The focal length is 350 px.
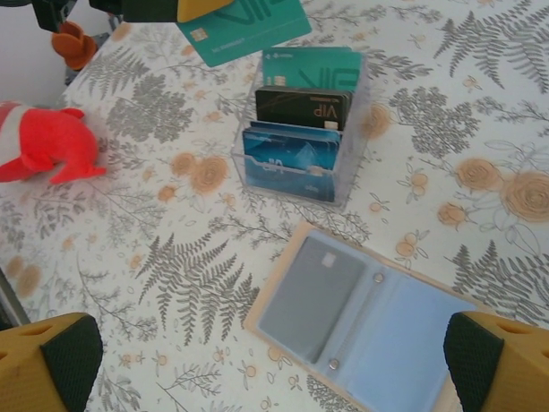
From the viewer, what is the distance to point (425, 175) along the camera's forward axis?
294 millimetres

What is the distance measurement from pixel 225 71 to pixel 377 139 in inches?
8.78

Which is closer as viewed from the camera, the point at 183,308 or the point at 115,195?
the point at 183,308

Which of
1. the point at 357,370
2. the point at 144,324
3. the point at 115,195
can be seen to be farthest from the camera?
the point at 115,195

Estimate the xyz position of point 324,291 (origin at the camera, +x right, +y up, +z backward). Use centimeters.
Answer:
(3.9, -6.7, -27.9)

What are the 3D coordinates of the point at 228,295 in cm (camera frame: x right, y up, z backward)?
(-4.1, -8.1, -32.0)

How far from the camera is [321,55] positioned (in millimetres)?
296

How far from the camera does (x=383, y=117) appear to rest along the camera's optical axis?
33.0 centimetres

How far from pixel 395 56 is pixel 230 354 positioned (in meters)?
0.32

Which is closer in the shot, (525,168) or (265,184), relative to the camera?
(525,168)

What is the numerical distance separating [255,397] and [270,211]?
157 mm

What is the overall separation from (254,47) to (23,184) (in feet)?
1.49

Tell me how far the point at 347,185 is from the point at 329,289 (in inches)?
3.58

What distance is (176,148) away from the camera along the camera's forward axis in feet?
1.38

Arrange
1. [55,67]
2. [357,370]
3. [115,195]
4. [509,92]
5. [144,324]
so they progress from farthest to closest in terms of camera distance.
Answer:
[55,67], [115,195], [144,324], [509,92], [357,370]

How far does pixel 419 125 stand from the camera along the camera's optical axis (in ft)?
1.03

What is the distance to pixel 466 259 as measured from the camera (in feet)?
0.85

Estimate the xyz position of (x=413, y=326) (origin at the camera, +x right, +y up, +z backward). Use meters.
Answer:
(0.098, -0.085, -0.250)

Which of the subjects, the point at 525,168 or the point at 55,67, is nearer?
the point at 525,168

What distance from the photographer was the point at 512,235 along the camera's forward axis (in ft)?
0.83

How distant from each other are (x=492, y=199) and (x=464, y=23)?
18.4 centimetres

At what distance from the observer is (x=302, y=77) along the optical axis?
31.1 cm

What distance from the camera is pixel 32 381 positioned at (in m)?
0.07
